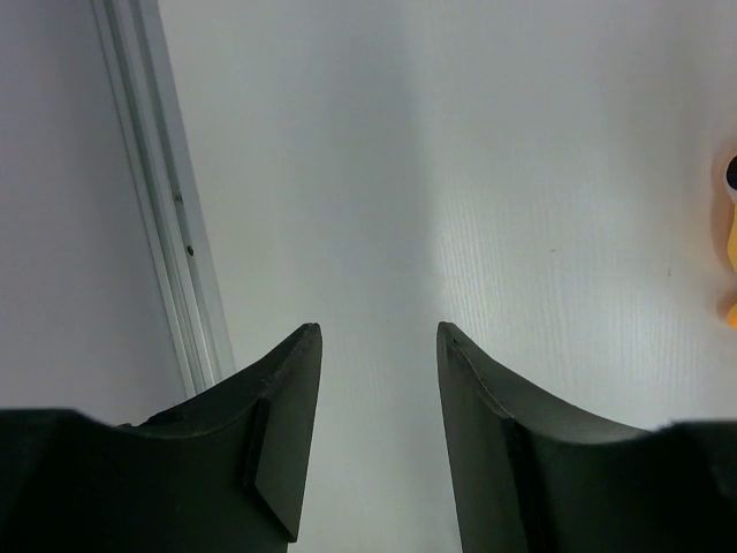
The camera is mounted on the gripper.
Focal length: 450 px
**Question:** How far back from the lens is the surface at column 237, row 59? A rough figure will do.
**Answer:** It's about 34 cm away.

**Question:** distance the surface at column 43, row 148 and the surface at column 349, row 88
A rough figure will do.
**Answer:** It's about 21 cm.

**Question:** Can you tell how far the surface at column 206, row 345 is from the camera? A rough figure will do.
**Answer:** Estimated at 40 cm.

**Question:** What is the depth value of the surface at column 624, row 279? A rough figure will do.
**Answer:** 34 cm.

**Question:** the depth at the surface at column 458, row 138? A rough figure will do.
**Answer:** Depth: 33 cm.

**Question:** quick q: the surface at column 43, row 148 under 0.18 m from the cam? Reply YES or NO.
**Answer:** NO

